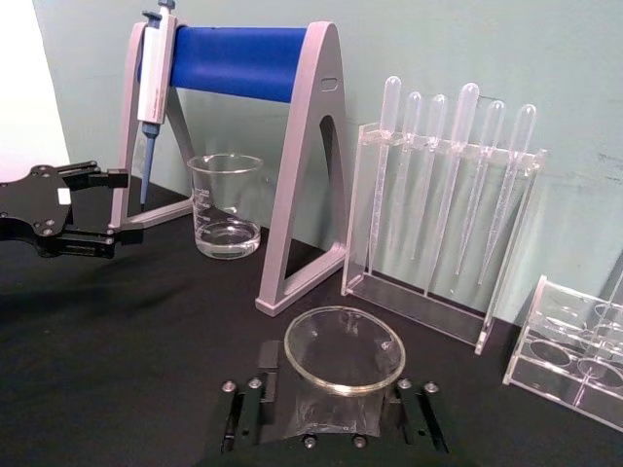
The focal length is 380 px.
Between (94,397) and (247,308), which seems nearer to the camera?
(94,397)

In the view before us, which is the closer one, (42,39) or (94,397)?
(94,397)

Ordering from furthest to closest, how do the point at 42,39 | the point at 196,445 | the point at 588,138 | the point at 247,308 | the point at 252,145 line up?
the point at 42,39, the point at 252,145, the point at 247,308, the point at 588,138, the point at 196,445

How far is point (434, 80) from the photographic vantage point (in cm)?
37.2

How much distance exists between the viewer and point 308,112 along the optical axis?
0.342 meters

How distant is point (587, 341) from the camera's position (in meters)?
0.339

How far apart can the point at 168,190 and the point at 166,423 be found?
502mm

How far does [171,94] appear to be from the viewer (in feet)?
1.655

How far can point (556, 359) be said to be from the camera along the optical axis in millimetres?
339

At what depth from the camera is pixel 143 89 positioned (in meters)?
0.433

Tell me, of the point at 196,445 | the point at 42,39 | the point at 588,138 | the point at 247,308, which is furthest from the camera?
the point at 42,39

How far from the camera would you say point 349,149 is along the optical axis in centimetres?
45.1

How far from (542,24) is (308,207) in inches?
12.50

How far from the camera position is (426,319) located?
390 millimetres

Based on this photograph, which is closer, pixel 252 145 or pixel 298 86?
pixel 298 86

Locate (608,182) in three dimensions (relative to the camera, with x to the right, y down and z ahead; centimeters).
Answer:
(24.8, -4.3, 31.4)

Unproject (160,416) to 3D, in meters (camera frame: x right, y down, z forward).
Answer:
(-0.107, 0.132, 0.274)

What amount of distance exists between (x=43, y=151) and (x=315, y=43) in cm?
85.1

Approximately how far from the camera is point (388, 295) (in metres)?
0.424

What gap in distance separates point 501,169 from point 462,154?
65 millimetres

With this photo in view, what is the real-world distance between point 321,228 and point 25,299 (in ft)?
1.125

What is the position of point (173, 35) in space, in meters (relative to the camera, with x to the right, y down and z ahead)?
(-0.152, -0.223, 0.427)

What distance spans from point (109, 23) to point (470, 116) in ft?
2.142
